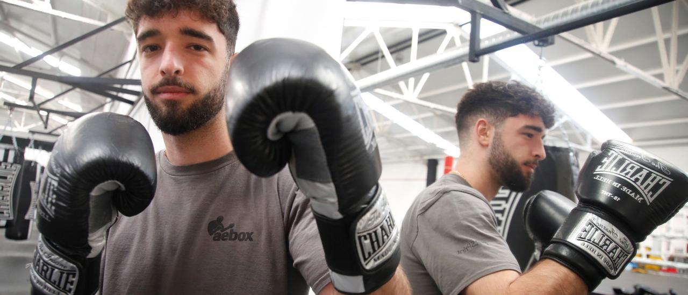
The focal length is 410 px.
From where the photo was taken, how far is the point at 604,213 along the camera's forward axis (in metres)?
1.12

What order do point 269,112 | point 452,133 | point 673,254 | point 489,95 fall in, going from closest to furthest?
point 269,112 → point 489,95 → point 673,254 → point 452,133

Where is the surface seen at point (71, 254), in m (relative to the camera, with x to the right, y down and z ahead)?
(-0.51, 0.20, 0.77)

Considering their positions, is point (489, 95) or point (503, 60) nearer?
point (489, 95)

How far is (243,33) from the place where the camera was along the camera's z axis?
1871mm

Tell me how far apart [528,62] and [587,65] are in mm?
1252

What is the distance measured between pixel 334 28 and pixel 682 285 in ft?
14.1

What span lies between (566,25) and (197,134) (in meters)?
1.69

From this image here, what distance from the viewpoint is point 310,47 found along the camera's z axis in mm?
613

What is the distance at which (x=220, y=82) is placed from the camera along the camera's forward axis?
0.98 meters

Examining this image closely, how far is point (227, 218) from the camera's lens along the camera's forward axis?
0.90 meters

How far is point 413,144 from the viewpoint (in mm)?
11250

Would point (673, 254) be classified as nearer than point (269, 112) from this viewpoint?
No

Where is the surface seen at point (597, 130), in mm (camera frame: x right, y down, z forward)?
(3811, -254, 6203)

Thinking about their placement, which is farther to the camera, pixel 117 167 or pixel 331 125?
pixel 117 167

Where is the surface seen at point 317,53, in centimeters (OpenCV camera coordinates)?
(-4, -14, 60)

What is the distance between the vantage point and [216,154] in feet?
3.32

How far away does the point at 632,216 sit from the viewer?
42.8 inches

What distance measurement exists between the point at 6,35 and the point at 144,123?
14.9ft

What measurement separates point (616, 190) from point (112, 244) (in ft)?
4.23

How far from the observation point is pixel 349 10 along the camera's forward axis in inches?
171

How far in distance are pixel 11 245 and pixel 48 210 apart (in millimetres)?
5435

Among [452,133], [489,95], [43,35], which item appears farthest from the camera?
[452,133]
